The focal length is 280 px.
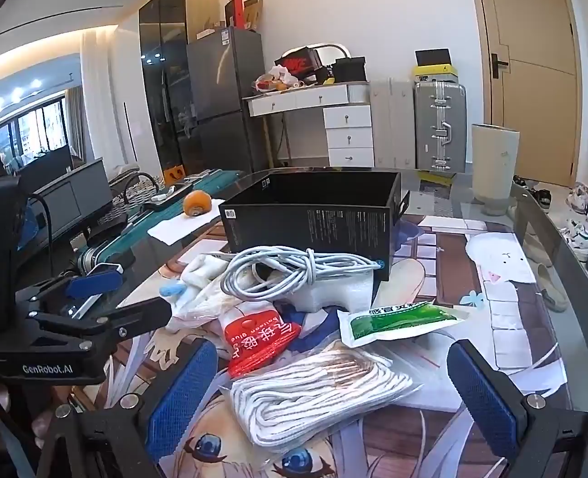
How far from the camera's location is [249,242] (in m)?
0.290

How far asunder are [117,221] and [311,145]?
2.202 m

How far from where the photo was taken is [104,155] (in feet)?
9.551

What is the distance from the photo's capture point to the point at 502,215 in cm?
33.9

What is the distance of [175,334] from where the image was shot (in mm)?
230

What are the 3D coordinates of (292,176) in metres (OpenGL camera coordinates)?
(-0.003, 0.082, -0.363)

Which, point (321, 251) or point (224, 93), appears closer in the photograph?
point (321, 251)

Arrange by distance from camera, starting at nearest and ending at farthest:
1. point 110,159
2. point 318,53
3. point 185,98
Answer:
point 318,53, point 185,98, point 110,159

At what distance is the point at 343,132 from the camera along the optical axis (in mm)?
1901

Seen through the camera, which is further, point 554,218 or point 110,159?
point 110,159

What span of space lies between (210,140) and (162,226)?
2146 millimetres

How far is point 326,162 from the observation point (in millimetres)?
2440

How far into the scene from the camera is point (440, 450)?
0.104 meters

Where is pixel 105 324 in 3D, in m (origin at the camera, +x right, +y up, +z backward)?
(-0.103, -0.042, -0.120)

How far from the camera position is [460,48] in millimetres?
1522

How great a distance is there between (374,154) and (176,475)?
2021 mm

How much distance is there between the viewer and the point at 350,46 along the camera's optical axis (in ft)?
6.278

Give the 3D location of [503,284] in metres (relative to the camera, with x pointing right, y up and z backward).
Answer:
(0.199, -0.040, -0.209)

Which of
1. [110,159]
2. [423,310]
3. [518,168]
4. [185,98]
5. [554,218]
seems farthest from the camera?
[110,159]

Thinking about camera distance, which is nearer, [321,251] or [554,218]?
[321,251]

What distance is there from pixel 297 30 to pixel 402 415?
274.8 cm

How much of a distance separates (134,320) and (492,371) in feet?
0.571

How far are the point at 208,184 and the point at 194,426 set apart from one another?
774 millimetres
